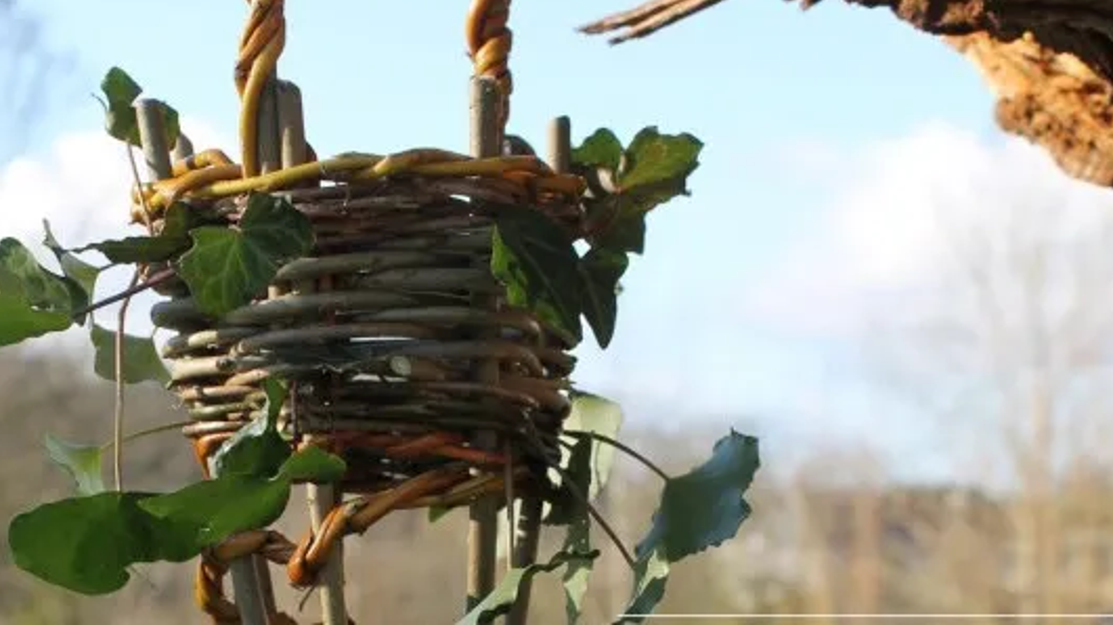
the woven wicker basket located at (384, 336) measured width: 0.133 m.
